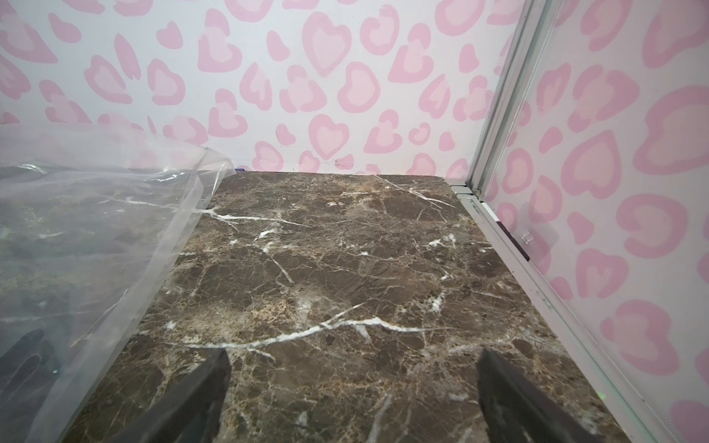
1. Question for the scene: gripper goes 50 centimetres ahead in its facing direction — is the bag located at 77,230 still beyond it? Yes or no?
No.
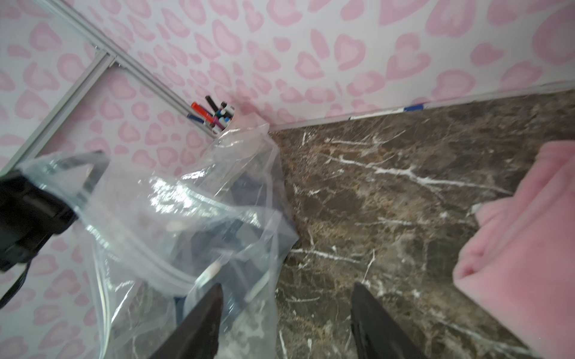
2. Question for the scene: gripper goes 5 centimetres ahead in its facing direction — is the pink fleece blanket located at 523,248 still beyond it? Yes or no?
Yes.
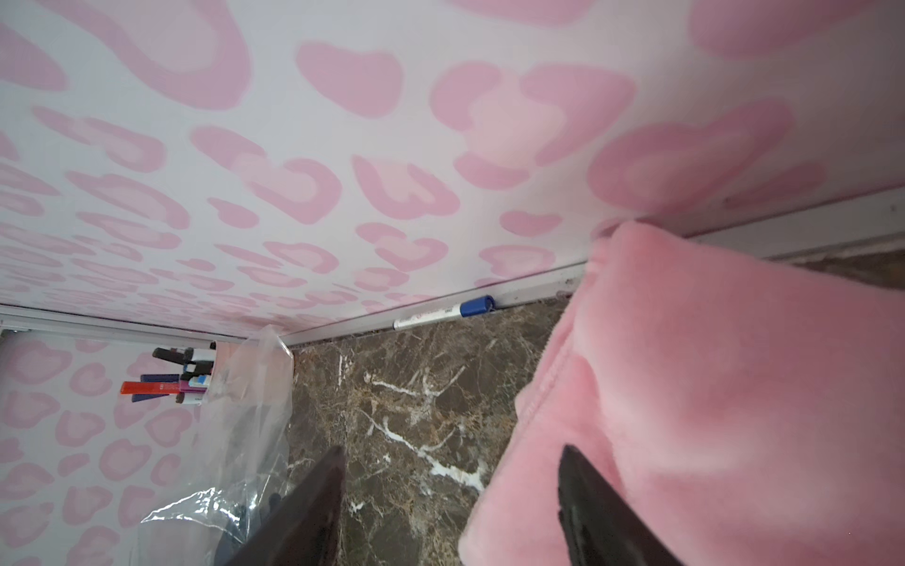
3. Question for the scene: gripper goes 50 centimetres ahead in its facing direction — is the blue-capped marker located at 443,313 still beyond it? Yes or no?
No.
